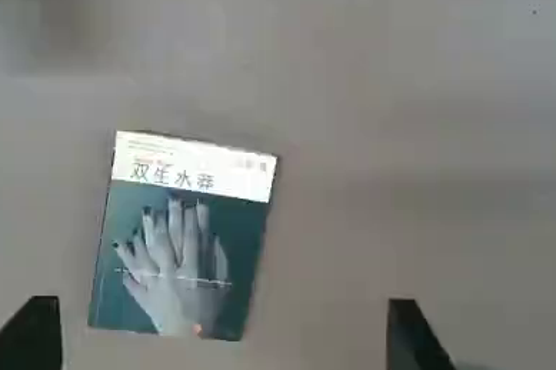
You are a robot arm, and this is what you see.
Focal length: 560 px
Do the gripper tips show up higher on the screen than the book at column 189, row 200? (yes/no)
no
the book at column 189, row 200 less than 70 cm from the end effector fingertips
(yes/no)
yes
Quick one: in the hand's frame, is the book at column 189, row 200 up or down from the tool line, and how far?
7.9 cm down
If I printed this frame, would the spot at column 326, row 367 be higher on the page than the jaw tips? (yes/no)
no
